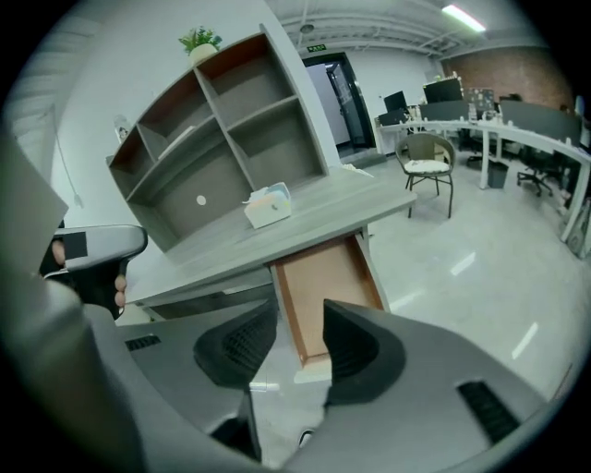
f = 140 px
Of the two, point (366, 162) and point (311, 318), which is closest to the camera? Point (311, 318)
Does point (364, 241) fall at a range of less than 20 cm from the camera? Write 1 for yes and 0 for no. 0
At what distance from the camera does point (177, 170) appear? 47 cm
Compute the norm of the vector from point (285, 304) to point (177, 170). 68 cm
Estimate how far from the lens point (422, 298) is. 57 cm
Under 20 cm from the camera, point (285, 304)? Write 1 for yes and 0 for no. 0
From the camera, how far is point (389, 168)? 215 cm
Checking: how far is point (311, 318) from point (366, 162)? 311 cm
